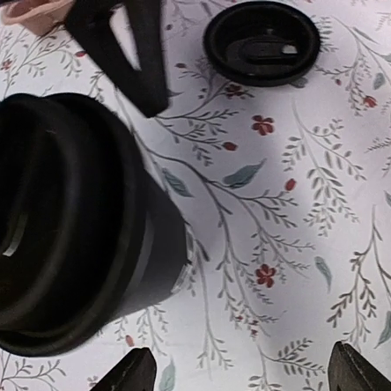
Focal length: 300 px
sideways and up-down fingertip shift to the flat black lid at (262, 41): Right by 20 mm and up by 118 mm.
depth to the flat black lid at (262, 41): 219 mm.
